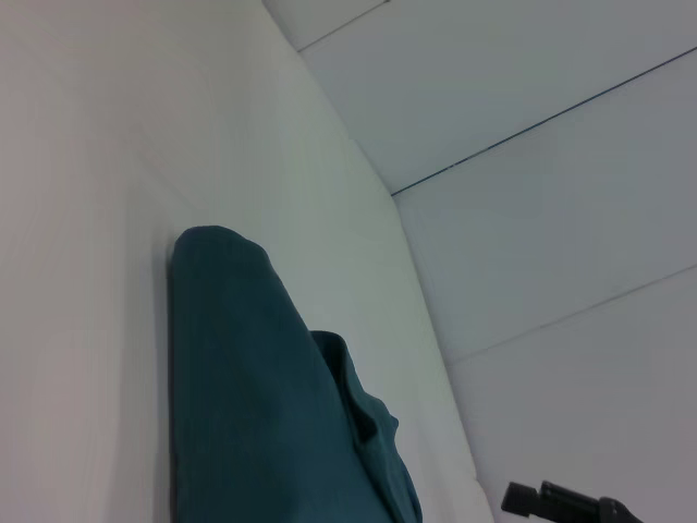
### how far is the point at (x=137, y=245) from the point at (x=106, y=159) in real life
Answer in cm. Format: JSON
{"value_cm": 5.3}

### Could you tell me how far apart the point at (x=546, y=214) and the point at (x=413, y=60) really are? Answer in cm. Format: JSON
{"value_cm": 33.5}

### How far away does the point at (x=546, y=214) sit from the point where this was shot? Answer in cm. Format: JSON
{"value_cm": 111.2}

